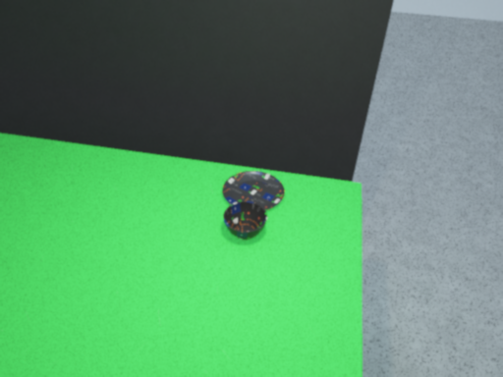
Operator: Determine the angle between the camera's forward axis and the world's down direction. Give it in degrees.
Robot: 50 degrees
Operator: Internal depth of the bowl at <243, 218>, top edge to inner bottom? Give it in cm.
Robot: 5 centimetres
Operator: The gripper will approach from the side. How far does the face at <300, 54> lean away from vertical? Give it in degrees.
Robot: 0 degrees
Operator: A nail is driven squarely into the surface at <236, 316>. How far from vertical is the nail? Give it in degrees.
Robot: 0 degrees
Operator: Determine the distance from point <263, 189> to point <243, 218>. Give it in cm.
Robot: 12 centimetres
